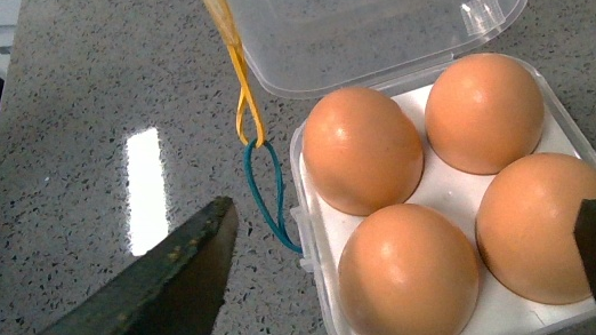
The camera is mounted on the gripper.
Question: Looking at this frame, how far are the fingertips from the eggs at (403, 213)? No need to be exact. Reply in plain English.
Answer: approx 1 inch

